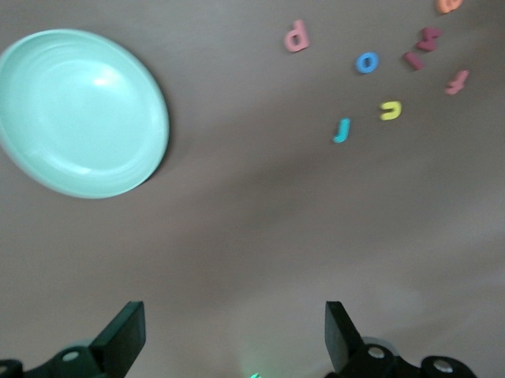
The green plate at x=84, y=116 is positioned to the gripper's left.
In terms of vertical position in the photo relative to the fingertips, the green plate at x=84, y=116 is further up.
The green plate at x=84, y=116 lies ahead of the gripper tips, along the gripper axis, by 231 mm.
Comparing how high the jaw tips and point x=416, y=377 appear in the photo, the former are higher.
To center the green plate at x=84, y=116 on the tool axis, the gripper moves 204 mm left and 139 mm up.
